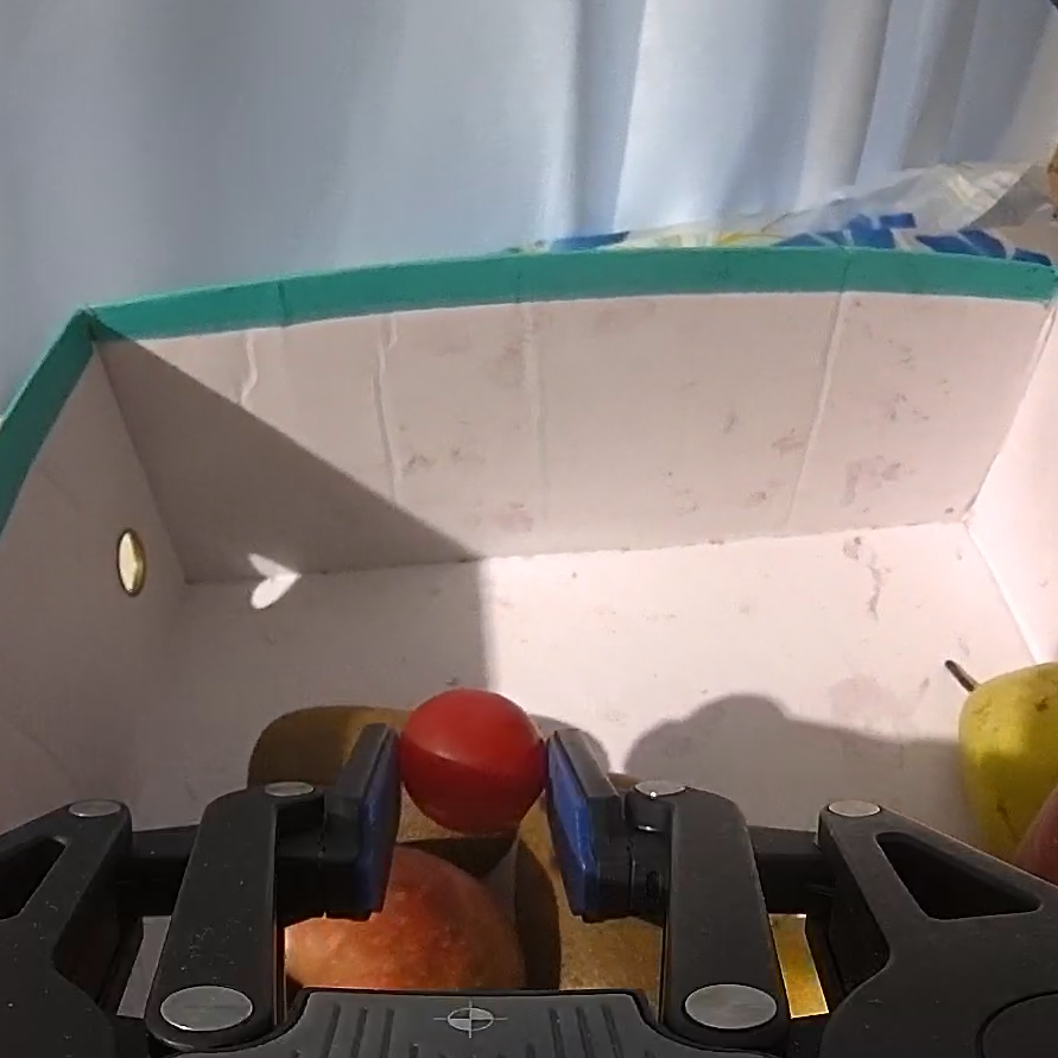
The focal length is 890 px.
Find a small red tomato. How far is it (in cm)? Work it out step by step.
Position in the image: (467, 746)
Opposite edges: (472, 689), (472, 832)
Span in pixels = 832 - 689 = 143 px
Physical span ≈ 2.3 cm
Depth = focal length · physical span / span in pixels = 890 · 2.3 / 143 = 14.3 cm
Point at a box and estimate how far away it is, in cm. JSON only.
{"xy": [704, 505], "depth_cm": 27.4}
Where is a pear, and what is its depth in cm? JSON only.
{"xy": [1034, 724], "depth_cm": 17.8}
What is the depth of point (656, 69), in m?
0.381
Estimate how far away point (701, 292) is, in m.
0.221
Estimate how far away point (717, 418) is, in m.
0.250
